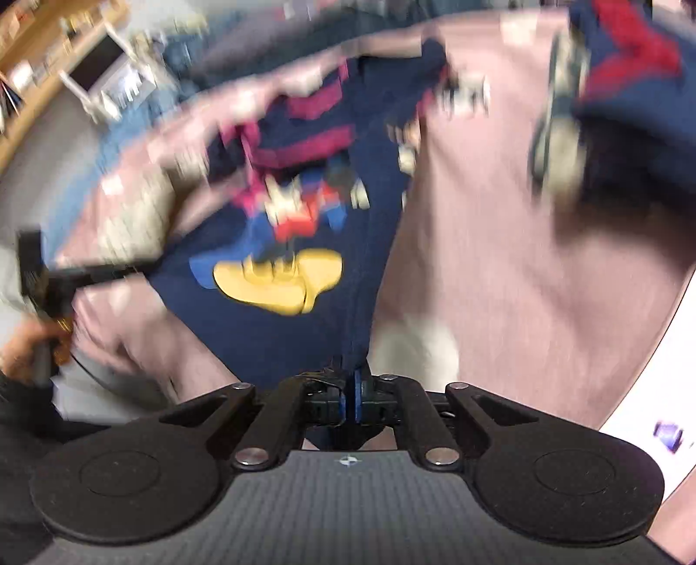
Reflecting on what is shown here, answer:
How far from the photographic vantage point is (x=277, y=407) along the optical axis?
77 millimetres

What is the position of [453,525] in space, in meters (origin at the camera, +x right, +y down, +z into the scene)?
(0.015, 0.037, 0.038)

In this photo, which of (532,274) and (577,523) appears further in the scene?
(532,274)

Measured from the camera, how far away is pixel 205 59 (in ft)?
4.406

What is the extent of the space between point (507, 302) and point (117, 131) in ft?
4.215

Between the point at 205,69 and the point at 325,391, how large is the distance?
1.840 metres

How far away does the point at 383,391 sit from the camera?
100 millimetres

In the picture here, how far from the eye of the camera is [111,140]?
2.747 ft

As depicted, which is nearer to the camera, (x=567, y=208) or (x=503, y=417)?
(x=503, y=417)

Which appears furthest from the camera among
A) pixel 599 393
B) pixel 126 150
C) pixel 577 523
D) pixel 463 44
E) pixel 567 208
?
pixel 126 150

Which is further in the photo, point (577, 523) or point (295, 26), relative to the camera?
point (295, 26)

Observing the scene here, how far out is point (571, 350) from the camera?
0.489ft

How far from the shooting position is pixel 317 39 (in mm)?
859

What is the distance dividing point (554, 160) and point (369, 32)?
0.922 meters

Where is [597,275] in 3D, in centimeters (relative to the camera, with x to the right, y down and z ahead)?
(14.3, -0.7, 15.1)

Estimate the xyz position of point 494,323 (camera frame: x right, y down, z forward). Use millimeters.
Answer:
(85, 22, 183)

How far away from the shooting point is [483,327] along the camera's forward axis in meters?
0.186

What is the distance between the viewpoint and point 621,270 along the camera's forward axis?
0.466ft

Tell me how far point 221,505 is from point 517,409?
0.072m

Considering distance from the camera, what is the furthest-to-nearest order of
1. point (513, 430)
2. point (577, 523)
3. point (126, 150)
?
point (126, 150), point (513, 430), point (577, 523)

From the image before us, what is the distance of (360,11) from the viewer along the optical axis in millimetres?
699

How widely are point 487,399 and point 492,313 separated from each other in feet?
0.380

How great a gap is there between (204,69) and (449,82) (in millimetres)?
1616
